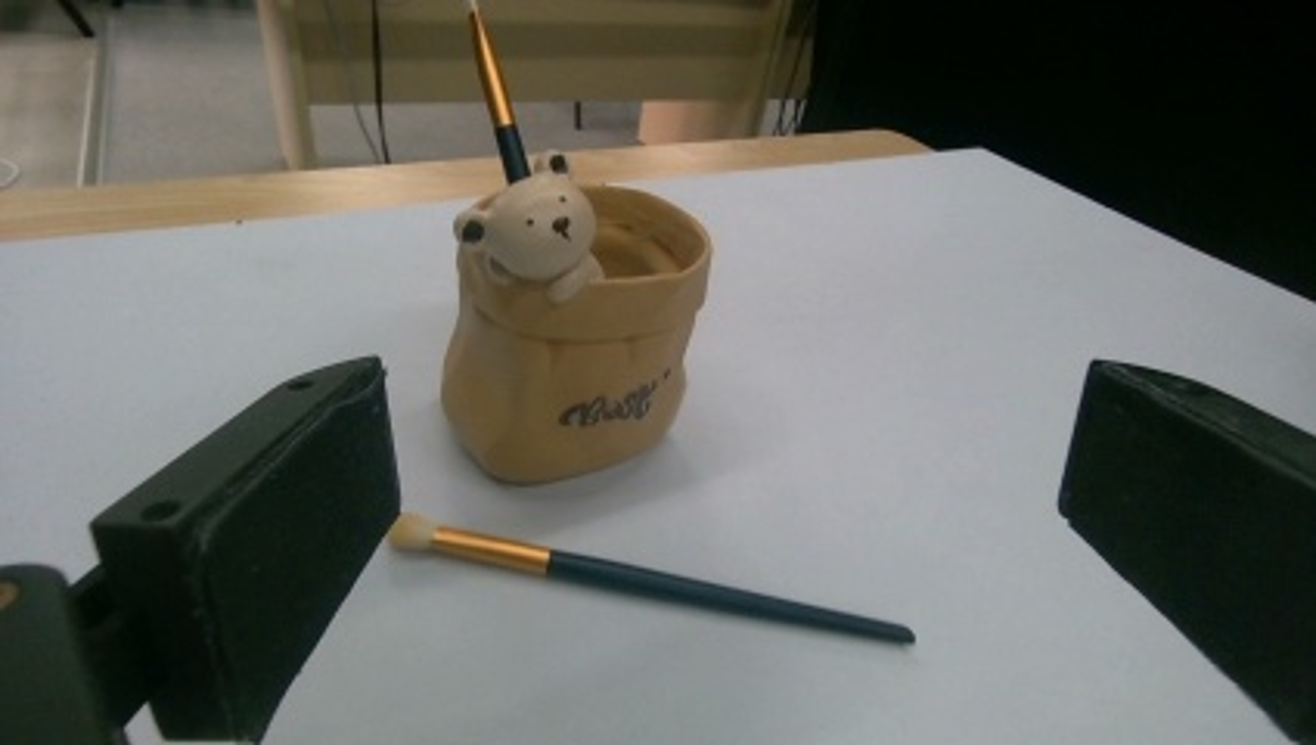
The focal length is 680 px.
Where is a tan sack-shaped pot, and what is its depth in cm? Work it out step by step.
Location: (563, 367)
Edges: (456, 321), (684, 349)
Span in pixels = sqrt((684 - 456)^2 + (349 - 321)^2) = 230 px
True span: about 7.2 cm
Distance = focal length * true span / span in pixels = 680 * 7.2 / 230 = 21.3 cm
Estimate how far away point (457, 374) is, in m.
0.22
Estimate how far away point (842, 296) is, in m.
0.36
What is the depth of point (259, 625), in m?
0.06
